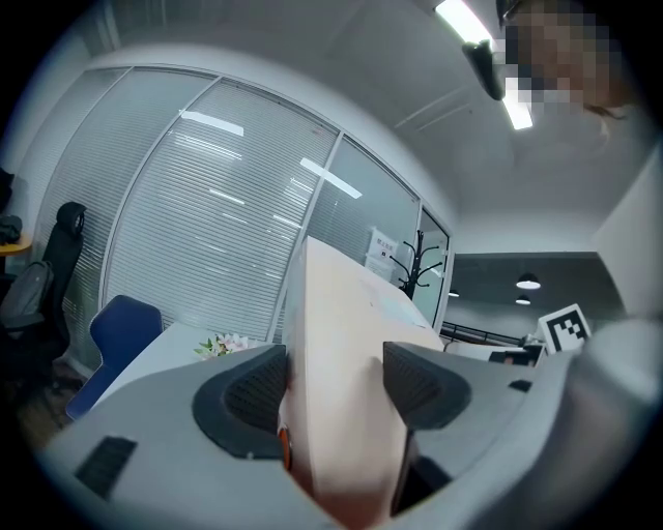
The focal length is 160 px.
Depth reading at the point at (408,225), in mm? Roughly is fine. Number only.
1393
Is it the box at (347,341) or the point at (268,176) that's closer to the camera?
box at (347,341)
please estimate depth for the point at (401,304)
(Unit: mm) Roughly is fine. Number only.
168
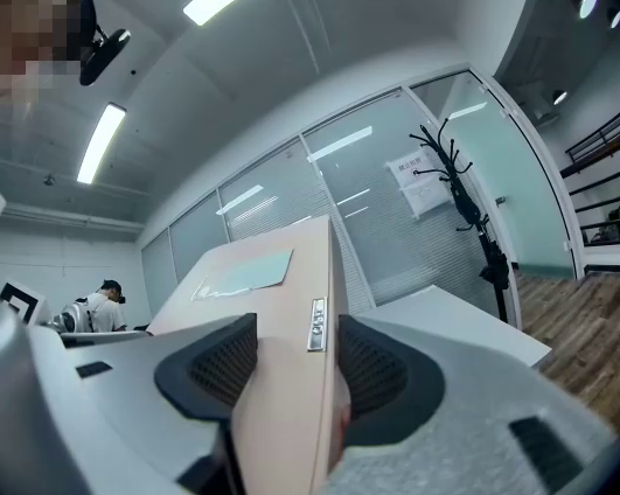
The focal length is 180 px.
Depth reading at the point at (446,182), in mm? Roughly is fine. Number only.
1046
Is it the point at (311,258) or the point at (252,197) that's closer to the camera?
point at (311,258)
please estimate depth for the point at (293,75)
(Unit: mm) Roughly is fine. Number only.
1422
